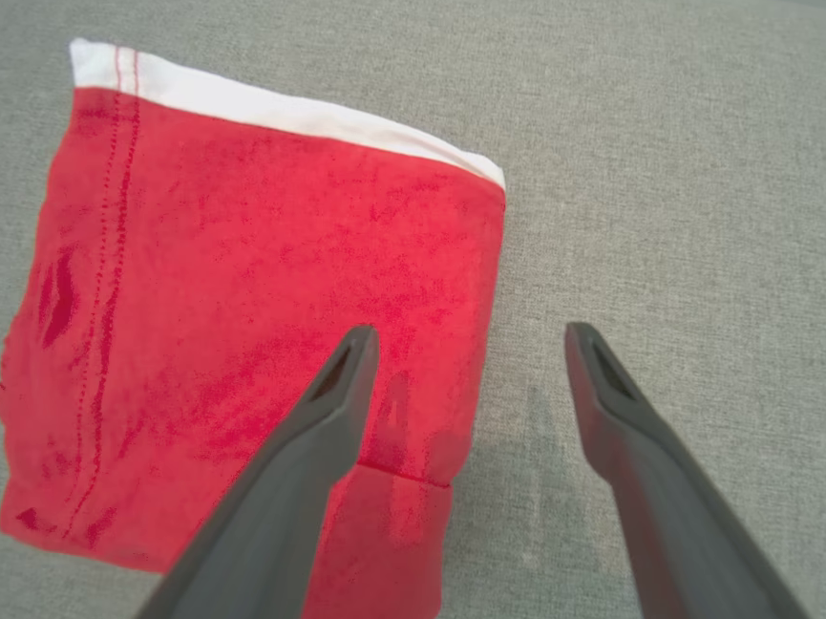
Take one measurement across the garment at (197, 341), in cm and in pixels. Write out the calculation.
Physical span ≈ 14.7 cm
Opposite edges: (22, 302), (475, 403)
Span in pixels = √((475 - 22)² + (403 - 302)²) = 464 px
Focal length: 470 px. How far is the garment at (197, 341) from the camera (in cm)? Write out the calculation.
Depth = focal length × physical span / span in pixels = 470 × 14.7 / 464 = 14.9 cm
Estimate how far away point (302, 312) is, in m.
0.15
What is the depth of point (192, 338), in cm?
14.6
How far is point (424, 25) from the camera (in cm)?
24.8
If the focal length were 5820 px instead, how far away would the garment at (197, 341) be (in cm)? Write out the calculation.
Depth = focal length × physical span / span in pixels = 5820 × 14.7 / 464 = 184.4 cm
